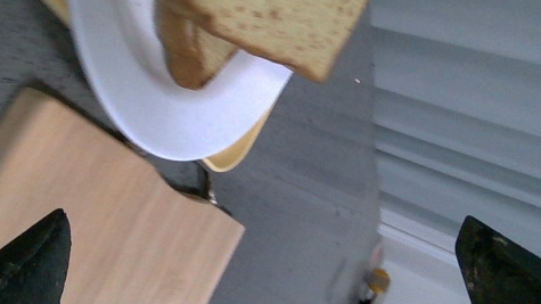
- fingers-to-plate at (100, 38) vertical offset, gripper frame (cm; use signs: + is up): 2.4
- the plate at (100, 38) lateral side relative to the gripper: left
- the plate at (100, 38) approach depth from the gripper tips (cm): 6.5
